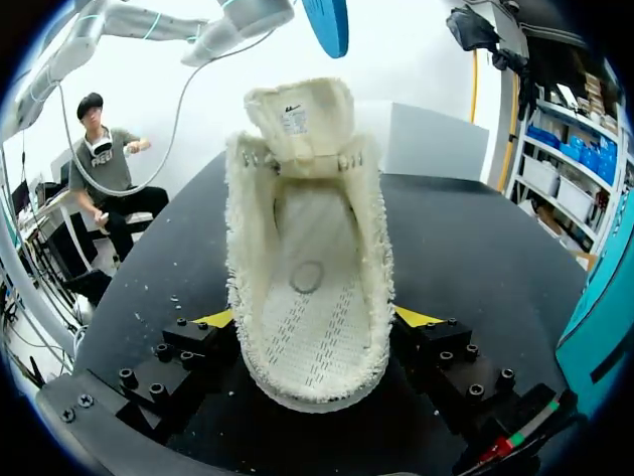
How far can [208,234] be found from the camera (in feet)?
0.67

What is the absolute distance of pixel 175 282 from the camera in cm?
14.6

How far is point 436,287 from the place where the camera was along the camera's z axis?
147mm

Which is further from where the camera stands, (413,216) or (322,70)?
(322,70)

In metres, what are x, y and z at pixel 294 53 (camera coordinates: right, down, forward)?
(-0.163, -1.288, 1.068)

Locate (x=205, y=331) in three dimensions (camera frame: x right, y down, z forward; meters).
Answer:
(-0.045, 0.038, 0.071)

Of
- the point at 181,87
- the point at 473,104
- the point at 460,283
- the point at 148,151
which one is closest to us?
the point at 460,283

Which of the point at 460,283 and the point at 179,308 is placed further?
the point at 460,283

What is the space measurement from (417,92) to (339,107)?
1.74 m

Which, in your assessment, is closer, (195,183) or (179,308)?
(179,308)

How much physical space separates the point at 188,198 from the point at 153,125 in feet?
5.36

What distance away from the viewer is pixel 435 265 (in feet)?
0.55

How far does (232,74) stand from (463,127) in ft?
4.93

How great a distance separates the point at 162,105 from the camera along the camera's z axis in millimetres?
1071

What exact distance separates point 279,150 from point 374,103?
342 millimetres

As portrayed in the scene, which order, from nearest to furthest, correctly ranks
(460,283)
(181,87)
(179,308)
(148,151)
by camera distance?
(179,308), (460,283), (181,87), (148,151)

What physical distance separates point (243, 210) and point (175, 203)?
0.25 meters

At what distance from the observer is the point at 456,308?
0.13 m

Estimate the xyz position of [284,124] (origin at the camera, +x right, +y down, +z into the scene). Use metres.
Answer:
(-0.024, -0.084, 0.141)

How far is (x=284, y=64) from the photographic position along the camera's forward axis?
111.2 cm

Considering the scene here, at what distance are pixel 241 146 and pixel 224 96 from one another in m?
1.56

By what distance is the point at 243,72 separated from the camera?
1.10 m

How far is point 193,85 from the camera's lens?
1065mm
